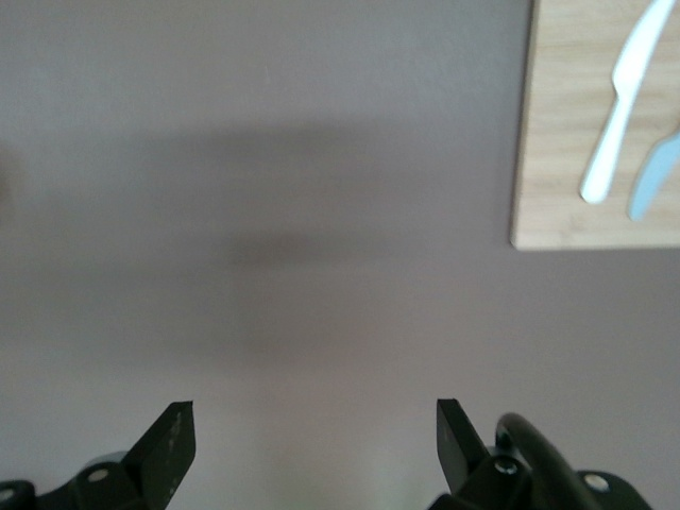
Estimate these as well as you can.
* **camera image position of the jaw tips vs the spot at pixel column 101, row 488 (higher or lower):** Higher.
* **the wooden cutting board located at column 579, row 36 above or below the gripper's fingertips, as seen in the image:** Above.
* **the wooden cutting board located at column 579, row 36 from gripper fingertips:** 0.370 meters.
